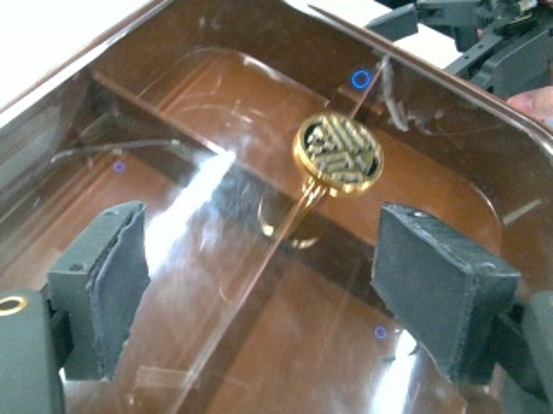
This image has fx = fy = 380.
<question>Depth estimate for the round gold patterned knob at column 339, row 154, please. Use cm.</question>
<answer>13.1 cm.</answer>
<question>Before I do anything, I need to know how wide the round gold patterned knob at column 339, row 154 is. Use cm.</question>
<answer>3.2 cm.</answer>
